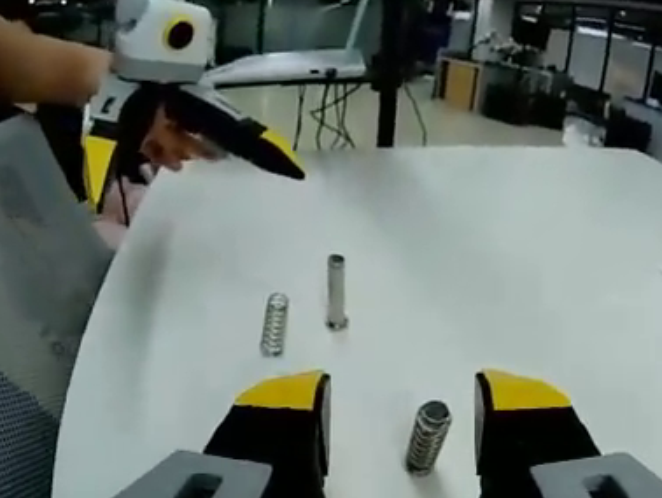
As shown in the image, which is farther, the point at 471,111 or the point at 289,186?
the point at 471,111

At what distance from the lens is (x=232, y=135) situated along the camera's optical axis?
0.269 metres

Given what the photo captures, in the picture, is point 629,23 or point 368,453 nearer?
point 368,453

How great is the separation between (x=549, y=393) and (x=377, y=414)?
14.2 centimetres

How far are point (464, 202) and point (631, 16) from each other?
19.797 ft

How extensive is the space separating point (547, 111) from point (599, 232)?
209.02 inches

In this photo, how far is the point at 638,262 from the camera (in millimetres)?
322

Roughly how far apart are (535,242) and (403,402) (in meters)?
0.260

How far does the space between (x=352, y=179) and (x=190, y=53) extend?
1.058 feet

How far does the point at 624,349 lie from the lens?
8.65 inches

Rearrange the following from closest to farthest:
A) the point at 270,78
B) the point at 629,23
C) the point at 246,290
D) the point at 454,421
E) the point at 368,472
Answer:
the point at 368,472
the point at 454,421
the point at 246,290
the point at 270,78
the point at 629,23

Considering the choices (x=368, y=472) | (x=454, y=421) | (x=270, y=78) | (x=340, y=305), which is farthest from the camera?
(x=270, y=78)

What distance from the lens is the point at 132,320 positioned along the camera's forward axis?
0.869ft

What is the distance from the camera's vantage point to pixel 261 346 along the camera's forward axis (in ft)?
0.815

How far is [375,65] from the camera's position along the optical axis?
0.631m

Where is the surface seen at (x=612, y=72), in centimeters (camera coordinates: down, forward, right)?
(-259.8, 388.8, 413.0)

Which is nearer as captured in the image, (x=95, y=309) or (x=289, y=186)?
(x=95, y=309)

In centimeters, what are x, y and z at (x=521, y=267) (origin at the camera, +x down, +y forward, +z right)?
(2.1, 32.8, 18.4)

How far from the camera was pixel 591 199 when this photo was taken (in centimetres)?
47.7

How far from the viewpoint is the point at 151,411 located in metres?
0.198

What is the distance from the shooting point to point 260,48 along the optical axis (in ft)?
16.701

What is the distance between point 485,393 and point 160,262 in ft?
1.068

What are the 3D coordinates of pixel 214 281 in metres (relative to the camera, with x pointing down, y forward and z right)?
(0.029, 0.313, -0.102)
